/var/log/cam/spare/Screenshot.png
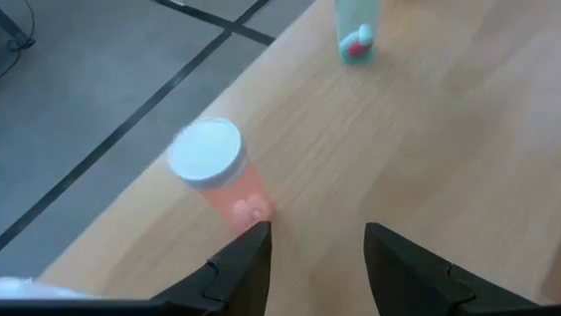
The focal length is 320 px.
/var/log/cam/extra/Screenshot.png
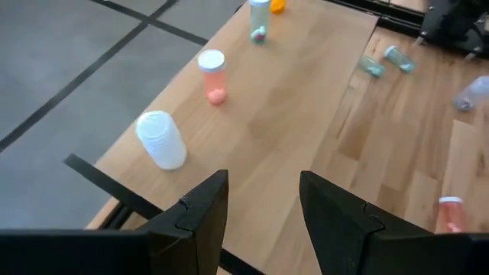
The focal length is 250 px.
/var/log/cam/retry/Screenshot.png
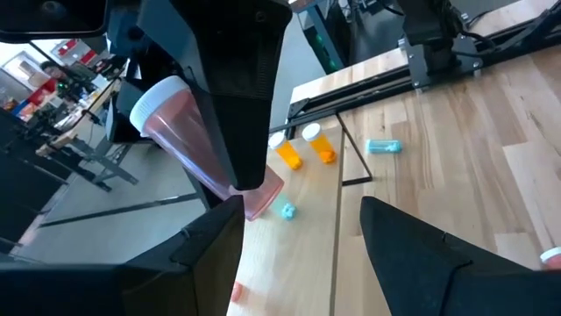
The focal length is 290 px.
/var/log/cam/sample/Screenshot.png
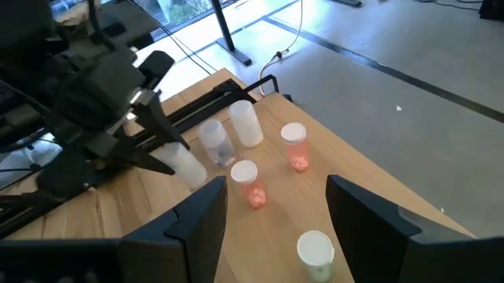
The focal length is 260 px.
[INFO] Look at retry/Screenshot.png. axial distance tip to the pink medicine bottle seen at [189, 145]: 1.2 cm
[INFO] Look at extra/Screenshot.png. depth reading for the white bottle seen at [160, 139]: 20.4 cm
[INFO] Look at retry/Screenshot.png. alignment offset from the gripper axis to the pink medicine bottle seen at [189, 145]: Left by 4.7 cm, up by 2.2 cm
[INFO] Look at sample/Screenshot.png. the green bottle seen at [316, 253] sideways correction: Right by 3.2 cm
